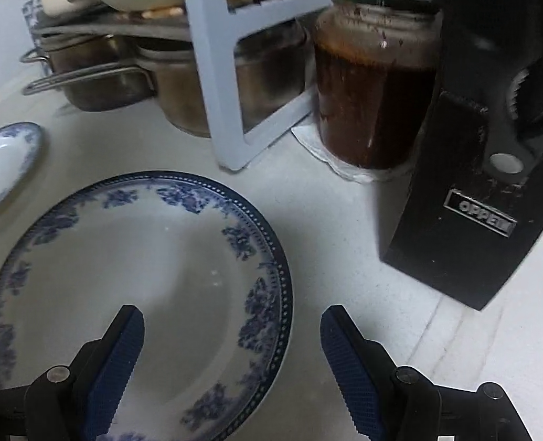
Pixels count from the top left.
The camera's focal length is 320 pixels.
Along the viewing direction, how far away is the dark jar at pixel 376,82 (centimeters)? ~19.5 centimeters
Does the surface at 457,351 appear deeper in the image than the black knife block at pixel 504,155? yes
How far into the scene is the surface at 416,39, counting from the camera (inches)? ~6.6 inches
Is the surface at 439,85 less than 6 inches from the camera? yes
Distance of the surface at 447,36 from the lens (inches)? ~3.7 inches
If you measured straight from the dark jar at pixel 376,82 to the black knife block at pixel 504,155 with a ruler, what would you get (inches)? ~4.4 inches
